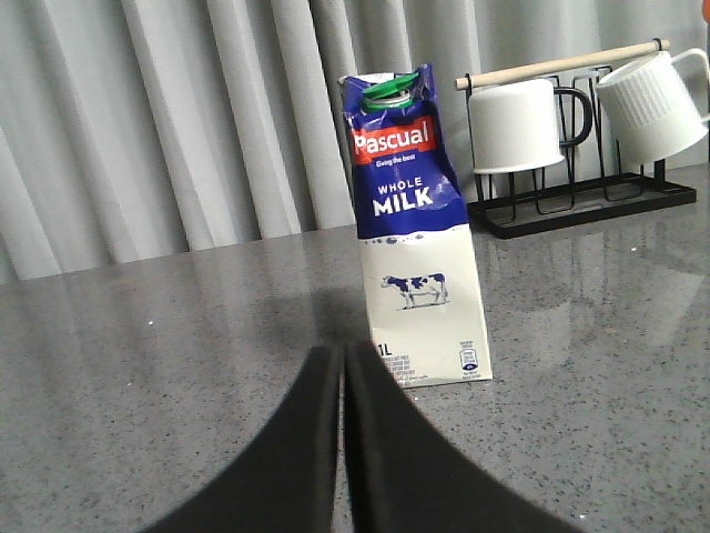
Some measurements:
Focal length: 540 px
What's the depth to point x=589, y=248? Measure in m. 0.538
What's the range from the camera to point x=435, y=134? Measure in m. 0.312
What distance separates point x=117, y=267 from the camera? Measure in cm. 77.7
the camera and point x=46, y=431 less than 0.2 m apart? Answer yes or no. no
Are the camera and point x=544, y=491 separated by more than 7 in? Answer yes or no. yes
